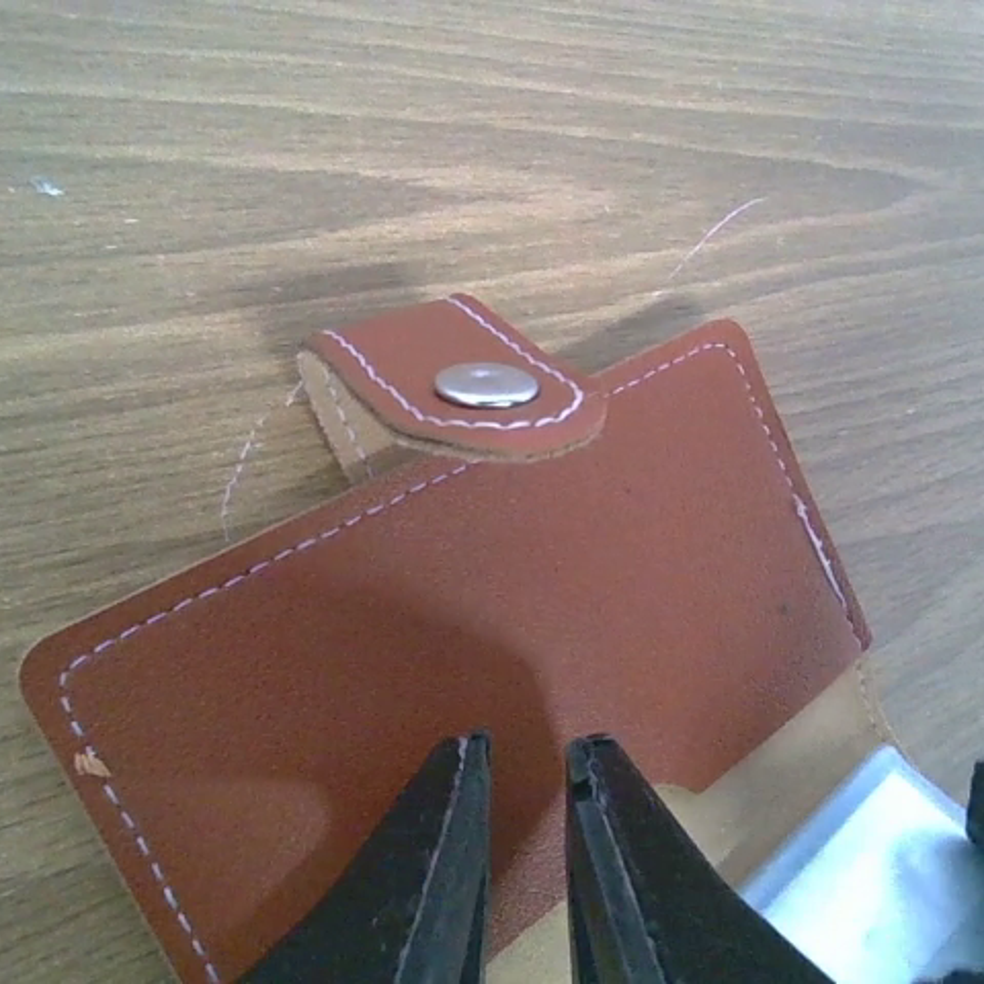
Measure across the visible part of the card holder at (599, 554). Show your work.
True size: about 10.3 cm
Edge pixels: (103, 842), (796, 460)
Apparent size = sqrt((796 - 103)^2 + (842 - 460)^2) = 791 px
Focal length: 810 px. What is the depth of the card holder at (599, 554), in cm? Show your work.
Depth = focal length * true size / apparent size = 810 * 10.3 / 791 = 10.5 cm
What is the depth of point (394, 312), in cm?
10.3
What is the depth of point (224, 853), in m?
0.084
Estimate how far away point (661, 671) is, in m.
0.111
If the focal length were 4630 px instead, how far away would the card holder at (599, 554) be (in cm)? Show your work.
Depth = focal length * true size / apparent size = 4630 * 10.3 / 791 = 60.3 cm
